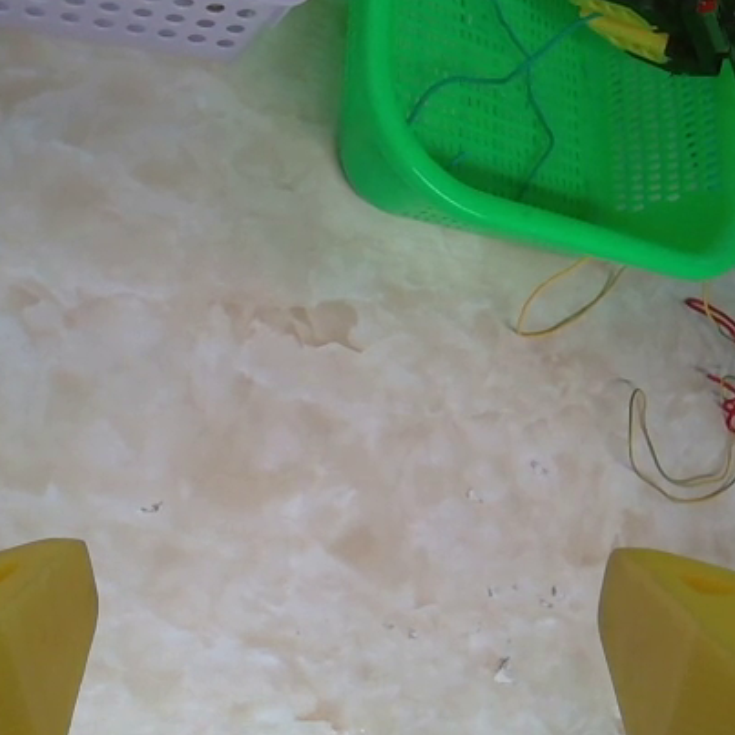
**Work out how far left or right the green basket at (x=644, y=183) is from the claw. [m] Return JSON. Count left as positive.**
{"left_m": -0.193}

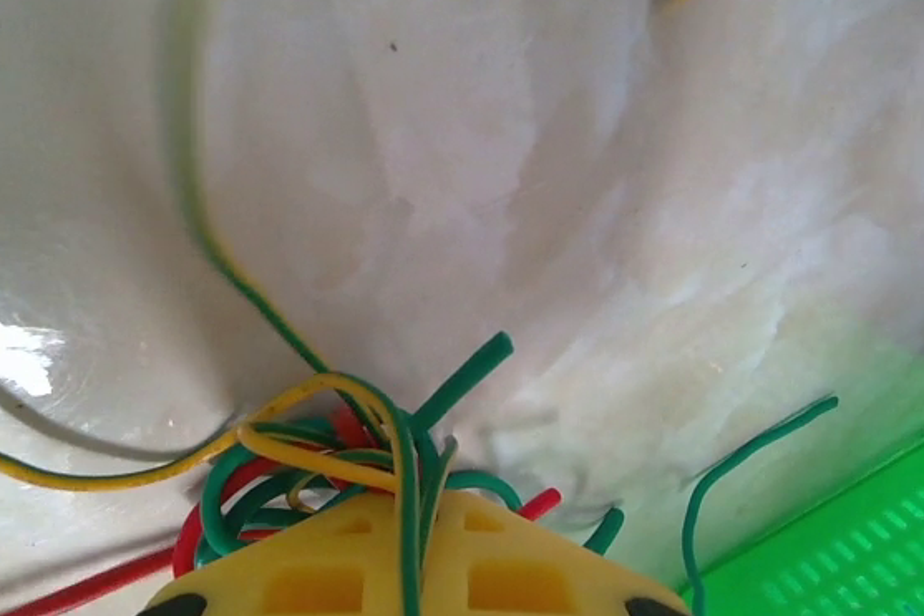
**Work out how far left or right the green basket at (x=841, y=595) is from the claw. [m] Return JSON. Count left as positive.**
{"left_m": -0.146}

